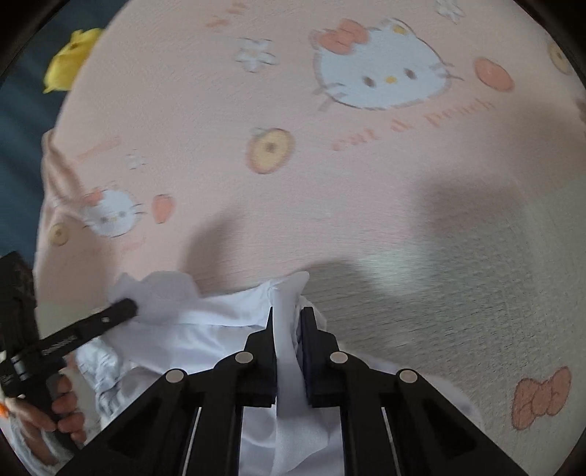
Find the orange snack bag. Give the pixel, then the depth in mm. Not in this picture
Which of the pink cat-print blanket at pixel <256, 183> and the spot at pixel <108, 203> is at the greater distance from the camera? spot at pixel <108, 203>
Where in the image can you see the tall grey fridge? No tall grey fridge visible
